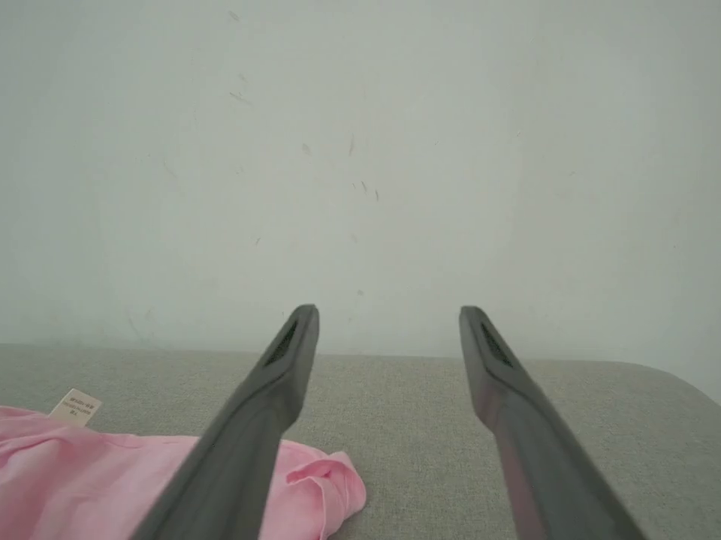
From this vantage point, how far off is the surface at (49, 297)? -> 0.660 metres
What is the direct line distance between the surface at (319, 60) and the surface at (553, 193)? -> 0.355 metres
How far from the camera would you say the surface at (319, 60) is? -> 0.500 metres
